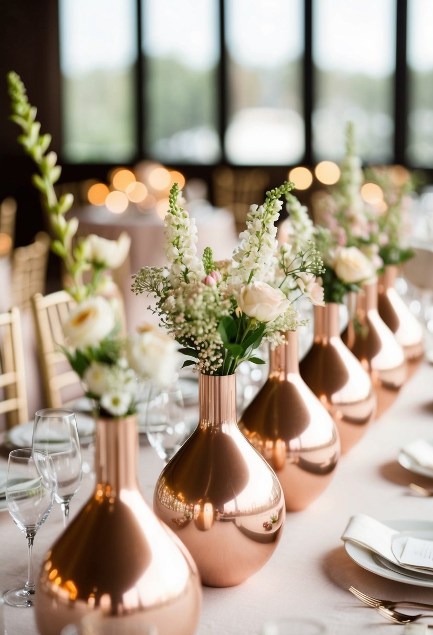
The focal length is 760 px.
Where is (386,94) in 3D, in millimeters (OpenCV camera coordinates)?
(1909, -2511, 8547)

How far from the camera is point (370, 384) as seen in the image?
63.6 inches

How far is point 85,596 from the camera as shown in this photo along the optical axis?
86 cm

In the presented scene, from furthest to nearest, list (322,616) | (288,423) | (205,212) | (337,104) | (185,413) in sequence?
(337,104) → (205,212) → (185,413) → (288,423) → (322,616)

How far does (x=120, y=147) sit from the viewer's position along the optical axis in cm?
967

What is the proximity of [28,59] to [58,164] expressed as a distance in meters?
1.50

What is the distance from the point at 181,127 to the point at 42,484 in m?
8.69

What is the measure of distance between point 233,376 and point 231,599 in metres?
0.32

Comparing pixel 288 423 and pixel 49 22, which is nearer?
pixel 288 423

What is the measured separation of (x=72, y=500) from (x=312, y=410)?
1.57ft

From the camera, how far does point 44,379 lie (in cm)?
247

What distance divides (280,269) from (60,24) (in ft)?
30.0

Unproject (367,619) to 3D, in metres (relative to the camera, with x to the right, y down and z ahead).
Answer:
(0.21, 0.41, 1.04)

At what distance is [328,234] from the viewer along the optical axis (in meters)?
1.68

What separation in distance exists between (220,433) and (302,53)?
330 inches

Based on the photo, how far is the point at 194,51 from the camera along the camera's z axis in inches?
362

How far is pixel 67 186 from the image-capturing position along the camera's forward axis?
934 centimetres

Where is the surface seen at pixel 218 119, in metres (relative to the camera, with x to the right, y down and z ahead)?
(0.03, -2.40, 9.23)

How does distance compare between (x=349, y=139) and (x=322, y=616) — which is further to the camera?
(x=349, y=139)

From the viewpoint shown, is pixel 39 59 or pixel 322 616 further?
pixel 39 59

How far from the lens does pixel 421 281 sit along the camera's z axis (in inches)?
101

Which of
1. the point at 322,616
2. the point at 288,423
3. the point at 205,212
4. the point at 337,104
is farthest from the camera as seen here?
the point at 337,104

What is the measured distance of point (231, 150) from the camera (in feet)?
30.3
